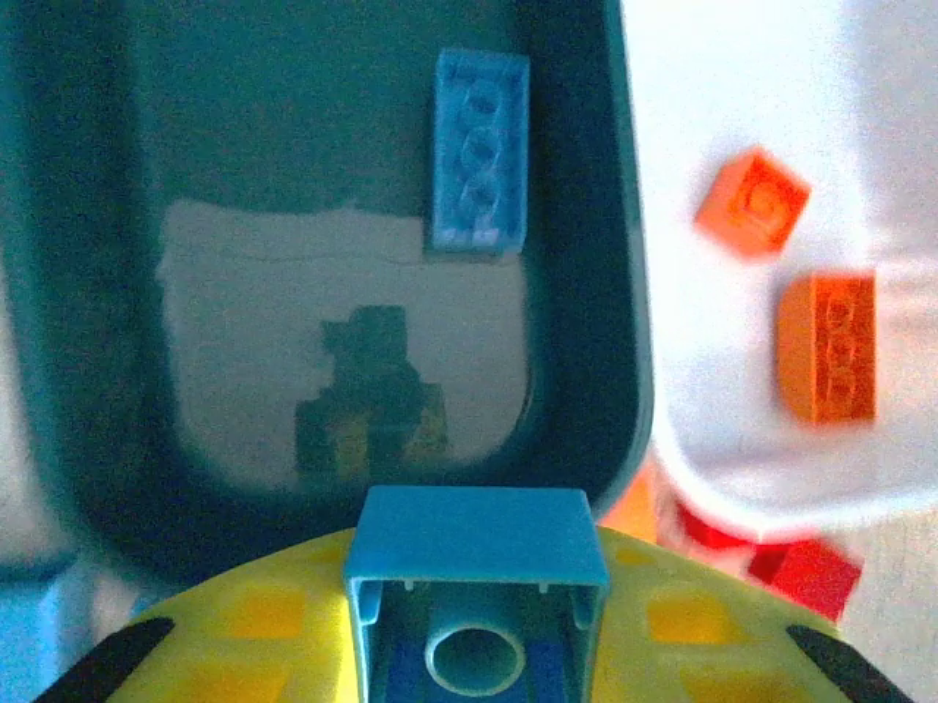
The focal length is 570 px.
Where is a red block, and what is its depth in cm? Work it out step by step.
Position in the image: (809, 571)
Opposite edges: (764, 549), (850, 592)
Span in the image = √((850 - 764)² + (592 - 549)²) = 96 px
Actual span ≈ 4.2 cm
Depth = focal length · actual span / span in the image = 570 · 4.2 / 96 = 24.9 cm
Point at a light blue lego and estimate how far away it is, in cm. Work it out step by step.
Position in the image: (484, 87)
Opposite edges: (477, 250), (484, 52)
Span in the image = √((484 - 477)² + (250 - 52)²) = 198 px
Actual span ≈ 6.9 cm
Depth = focal length · actual span / span in the image = 570 · 6.9 / 198 = 19.9 cm
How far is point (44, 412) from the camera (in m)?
0.14
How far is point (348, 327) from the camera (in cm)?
21.0
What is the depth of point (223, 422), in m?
0.20
